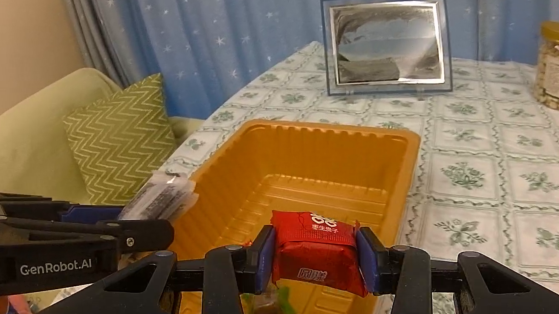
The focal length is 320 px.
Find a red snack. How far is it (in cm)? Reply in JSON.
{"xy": [316, 250], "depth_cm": 12.4}
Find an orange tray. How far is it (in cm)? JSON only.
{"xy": [344, 173], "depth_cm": 36.5}
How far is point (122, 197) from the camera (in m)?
0.861
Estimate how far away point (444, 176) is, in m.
0.352
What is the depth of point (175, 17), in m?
0.966
